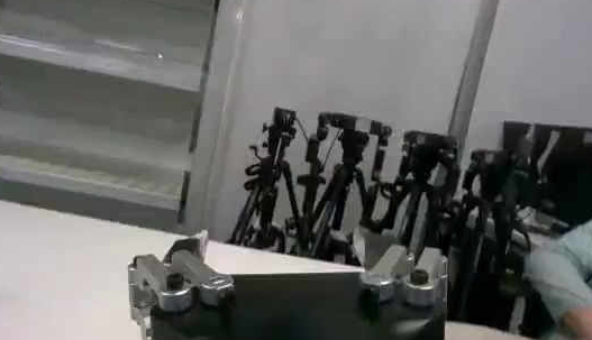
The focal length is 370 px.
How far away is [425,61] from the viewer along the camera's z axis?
1.693 metres

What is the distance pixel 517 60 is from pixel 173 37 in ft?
5.026

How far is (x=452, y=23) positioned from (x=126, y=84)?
1.423 meters

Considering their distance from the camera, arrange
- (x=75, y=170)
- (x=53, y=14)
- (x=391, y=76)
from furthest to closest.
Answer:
(x=391, y=76) → (x=53, y=14) → (x=75, y=170)

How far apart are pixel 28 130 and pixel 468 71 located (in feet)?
6.176

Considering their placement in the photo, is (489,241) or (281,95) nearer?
(489,241)

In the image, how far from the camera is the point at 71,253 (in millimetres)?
514

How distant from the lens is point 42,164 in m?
1.177

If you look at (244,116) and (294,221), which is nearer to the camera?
(294,221)

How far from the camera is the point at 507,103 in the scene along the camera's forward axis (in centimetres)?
176.8

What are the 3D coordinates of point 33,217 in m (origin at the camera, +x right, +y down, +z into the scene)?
(-0.447, 0.080, 0.606)

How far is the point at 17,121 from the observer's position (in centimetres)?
138.1

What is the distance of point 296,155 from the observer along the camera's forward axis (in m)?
1.640

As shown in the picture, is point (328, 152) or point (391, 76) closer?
point (328, 152)

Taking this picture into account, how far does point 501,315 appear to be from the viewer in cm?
133.8

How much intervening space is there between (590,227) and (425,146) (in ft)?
1.647

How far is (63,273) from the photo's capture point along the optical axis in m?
0.460

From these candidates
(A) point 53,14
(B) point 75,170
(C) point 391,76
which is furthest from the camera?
(C) point 391,76

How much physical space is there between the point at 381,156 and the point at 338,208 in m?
0.263

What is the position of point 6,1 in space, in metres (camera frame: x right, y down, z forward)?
(-1.109, -0.644, 1.339)

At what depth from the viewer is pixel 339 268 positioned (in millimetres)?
683

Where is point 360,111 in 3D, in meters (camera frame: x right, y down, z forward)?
(0.286, -0.263, 1.690)

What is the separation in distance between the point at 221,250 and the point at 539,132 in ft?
4.691
